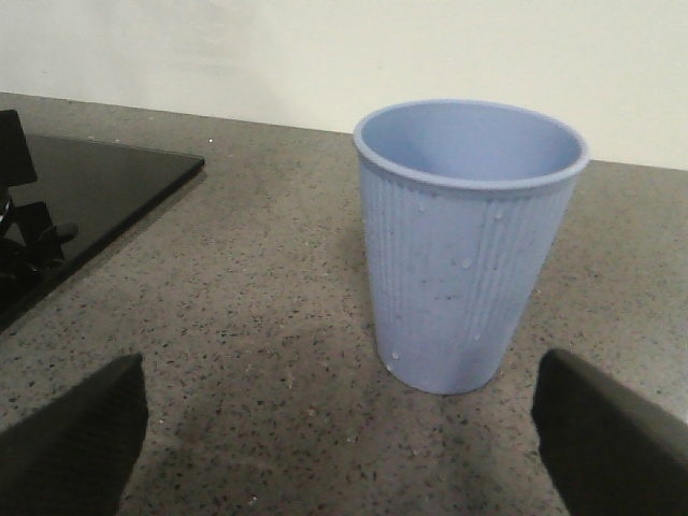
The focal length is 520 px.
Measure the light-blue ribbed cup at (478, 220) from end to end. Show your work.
Real size ≈ 11.1 cm
Endpoints: (466, 100), (495, 370)
Size in pixels = sqrt((495 - 466)^2 + (370 - 100)^2) = 272 px
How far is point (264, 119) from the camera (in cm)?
49.7
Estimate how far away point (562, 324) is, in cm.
26.5
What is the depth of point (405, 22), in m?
0.42
